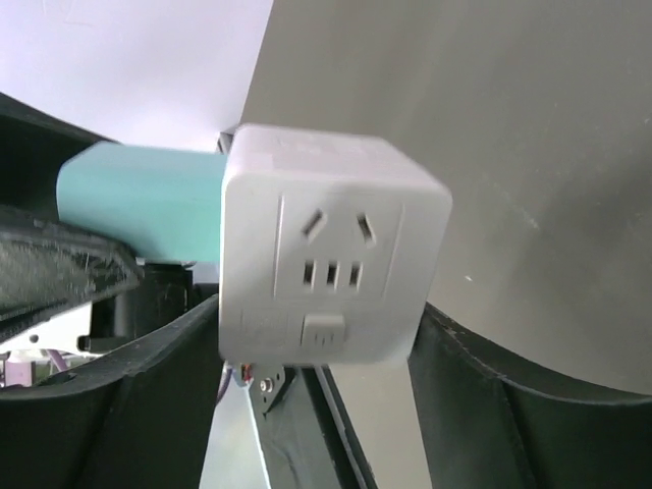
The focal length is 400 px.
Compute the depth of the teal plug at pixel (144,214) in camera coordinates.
roughly 10.6 centimeters
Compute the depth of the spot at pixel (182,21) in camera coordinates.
roughly 48.7 centimeters
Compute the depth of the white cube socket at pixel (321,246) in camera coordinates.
roughly 10.2 centimeters
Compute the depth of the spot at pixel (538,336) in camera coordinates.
roughly 16.3 centimeters
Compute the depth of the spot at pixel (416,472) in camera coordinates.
roughly 21.9 centimeters
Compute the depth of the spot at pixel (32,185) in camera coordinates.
roughly 13.9 centimeters
